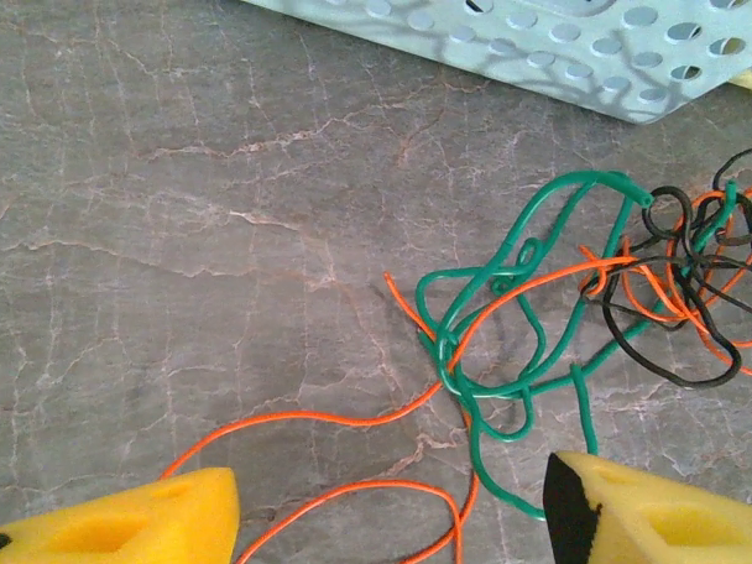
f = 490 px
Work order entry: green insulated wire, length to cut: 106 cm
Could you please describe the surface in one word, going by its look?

Stone

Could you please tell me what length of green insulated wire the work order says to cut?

106 cm

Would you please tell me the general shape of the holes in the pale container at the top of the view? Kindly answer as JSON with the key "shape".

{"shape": "round"}

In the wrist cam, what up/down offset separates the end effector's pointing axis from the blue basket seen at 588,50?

7.6cm up

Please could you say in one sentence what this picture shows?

Tangled green, orange and black cords lie on a grey, veined surface, with part of a pale perforated container at the top and two yellow gripper fingers at the bottom.

